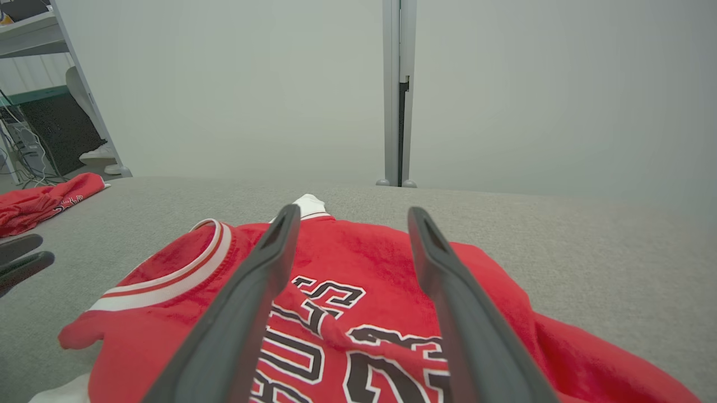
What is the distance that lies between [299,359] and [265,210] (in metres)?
0.23

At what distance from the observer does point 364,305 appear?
22.0 centimetres

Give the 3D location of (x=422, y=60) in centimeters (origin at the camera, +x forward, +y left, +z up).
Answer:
(58.8, -14.2, 29.8)

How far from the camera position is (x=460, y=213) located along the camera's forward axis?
13.75 inches

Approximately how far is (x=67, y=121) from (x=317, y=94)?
1958 millimetres

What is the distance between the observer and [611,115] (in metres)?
0.54

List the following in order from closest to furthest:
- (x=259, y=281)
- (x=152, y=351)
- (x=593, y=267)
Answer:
(x=259, y=281)
(x=152, y=351)
(x=593, y=267)

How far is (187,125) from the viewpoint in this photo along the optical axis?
825mm

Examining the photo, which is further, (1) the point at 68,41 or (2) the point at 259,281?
(1) the point at 68,41

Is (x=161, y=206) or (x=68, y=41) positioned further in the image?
(x=68, y=41)

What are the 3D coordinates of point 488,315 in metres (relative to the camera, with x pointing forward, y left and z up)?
(0.063, -0.031, -0.028)

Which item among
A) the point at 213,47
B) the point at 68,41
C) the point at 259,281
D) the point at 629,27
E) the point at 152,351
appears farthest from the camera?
the point at 68,41

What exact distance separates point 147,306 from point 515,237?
13.58 inches

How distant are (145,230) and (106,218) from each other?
0.334 ft

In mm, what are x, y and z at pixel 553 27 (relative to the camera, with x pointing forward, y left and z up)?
(501, -374, 325)

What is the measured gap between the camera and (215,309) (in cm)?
6.3

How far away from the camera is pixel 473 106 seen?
0.60m

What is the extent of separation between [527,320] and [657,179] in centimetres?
70.0

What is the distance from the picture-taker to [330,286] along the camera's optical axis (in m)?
0.24

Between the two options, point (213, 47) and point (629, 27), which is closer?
point (629, 27)

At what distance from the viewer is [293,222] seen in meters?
0.10

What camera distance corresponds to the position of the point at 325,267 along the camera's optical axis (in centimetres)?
25.9

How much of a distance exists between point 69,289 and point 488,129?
0.73 meters
